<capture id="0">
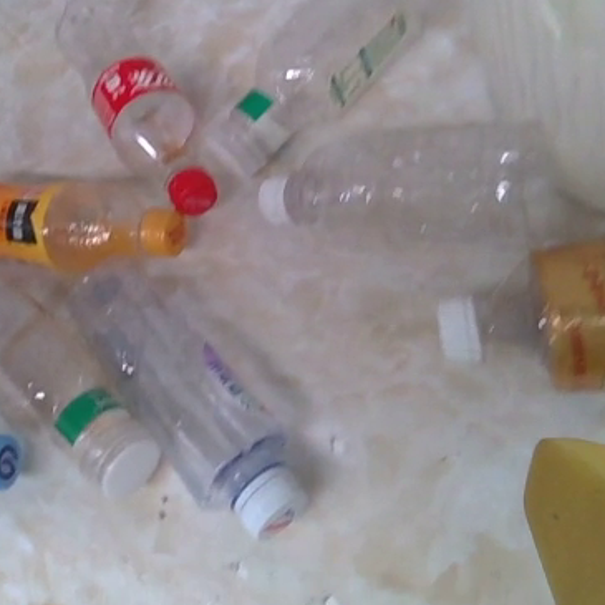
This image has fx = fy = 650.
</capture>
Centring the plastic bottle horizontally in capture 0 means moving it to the right.
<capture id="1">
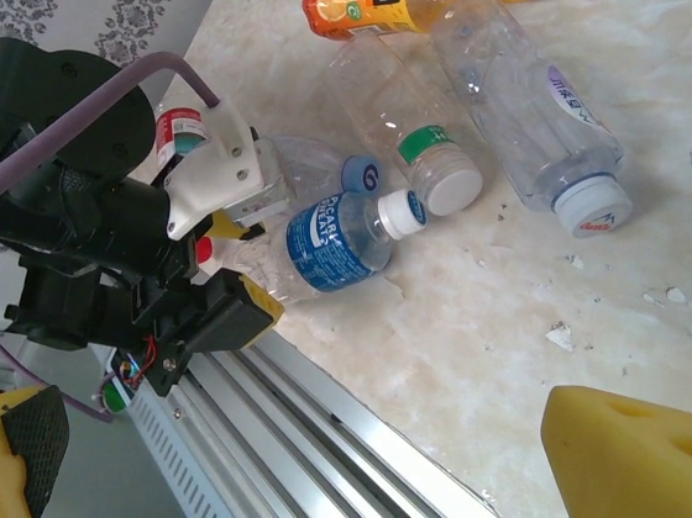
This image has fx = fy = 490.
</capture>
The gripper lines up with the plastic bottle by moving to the right.
